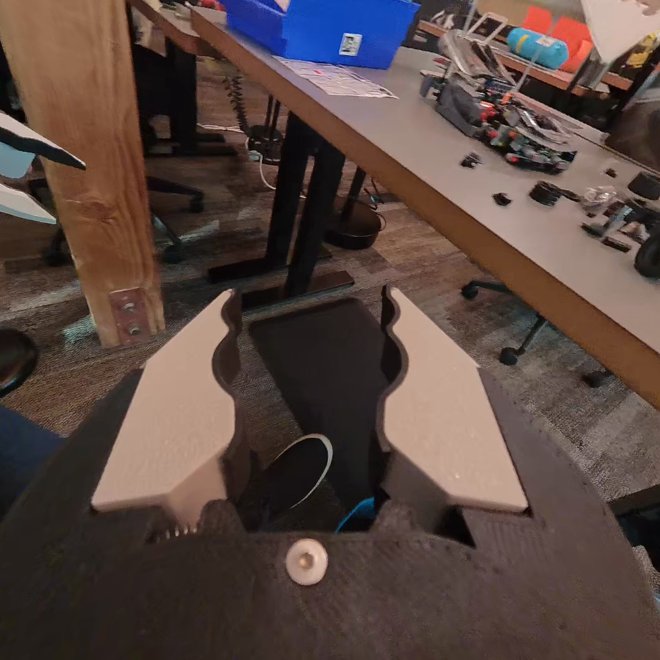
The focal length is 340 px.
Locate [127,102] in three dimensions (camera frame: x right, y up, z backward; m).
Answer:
(-0.382, 0.427, -0.618)

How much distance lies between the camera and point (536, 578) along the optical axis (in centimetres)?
5.4

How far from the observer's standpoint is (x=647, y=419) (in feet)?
4.743

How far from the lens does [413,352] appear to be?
3.87 inches

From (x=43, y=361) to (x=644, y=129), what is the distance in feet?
4.864

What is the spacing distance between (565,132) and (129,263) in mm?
914

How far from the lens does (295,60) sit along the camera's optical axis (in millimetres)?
550

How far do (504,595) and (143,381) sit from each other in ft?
0.266

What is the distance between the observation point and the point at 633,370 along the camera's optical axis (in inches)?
10.23

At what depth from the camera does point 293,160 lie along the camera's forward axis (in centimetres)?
111.2

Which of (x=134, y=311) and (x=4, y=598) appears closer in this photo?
(x=4, y=598)

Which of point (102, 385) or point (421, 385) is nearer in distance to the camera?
point (421, 385)

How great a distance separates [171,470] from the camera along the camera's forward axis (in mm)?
64

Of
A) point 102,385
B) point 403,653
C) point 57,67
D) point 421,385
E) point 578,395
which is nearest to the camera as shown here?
point 403,653

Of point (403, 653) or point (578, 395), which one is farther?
point (578, 395)

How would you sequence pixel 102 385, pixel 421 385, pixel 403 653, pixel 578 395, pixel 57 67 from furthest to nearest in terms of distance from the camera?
pixel 578 395 → pixel 102 385 → pixel 57 67 → pixel 421 385 → pixel 403 653

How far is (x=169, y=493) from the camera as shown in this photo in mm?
61

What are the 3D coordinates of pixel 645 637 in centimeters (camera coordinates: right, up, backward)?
(4.2, -4.1, -4.9)

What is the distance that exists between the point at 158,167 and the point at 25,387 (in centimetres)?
135.1

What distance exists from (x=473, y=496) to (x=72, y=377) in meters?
1.136

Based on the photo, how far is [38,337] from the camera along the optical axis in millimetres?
964

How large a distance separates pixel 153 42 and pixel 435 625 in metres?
3.390

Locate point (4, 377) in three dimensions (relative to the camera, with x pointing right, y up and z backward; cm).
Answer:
(-83.6, -12.2, -83.8)
